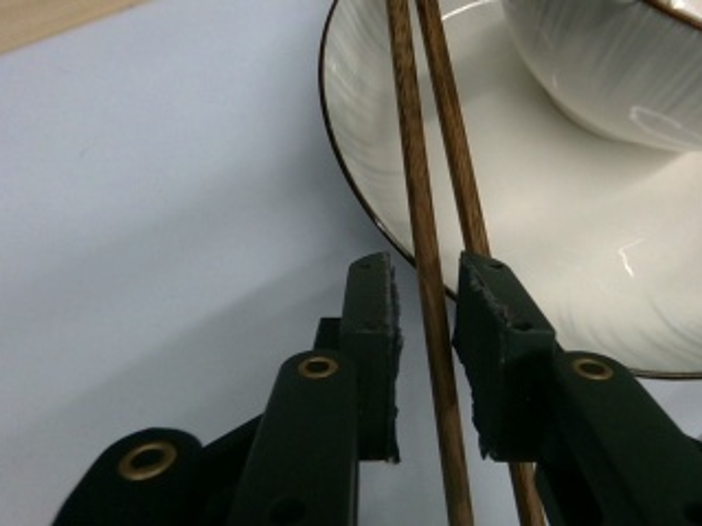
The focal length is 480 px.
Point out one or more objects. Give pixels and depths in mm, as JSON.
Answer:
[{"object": "plate", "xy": [624, 288], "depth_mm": 142}, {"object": "chopsticks", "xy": [435, 264], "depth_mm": 101}]

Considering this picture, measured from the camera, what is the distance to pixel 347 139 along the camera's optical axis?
0.138 meters

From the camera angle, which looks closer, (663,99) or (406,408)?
(663,99)

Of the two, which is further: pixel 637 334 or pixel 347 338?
pixel 637 334

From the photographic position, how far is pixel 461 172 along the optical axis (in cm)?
11.2

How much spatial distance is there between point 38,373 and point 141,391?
29 millimetres

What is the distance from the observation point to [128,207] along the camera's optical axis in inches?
6.22

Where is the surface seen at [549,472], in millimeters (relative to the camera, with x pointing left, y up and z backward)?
(-29, -31, -67)

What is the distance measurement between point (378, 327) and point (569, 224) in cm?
10.4

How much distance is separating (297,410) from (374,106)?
0.121 m

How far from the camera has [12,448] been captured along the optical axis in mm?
133

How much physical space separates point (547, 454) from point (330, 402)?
35 mm

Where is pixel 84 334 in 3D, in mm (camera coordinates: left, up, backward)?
(77, -21, -144)

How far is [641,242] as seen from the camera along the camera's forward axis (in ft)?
0.491

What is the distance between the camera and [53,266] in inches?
5.95

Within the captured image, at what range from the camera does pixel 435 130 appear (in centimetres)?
16.3

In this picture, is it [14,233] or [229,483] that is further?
[14,233]

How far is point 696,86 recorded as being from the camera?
10.2 cm
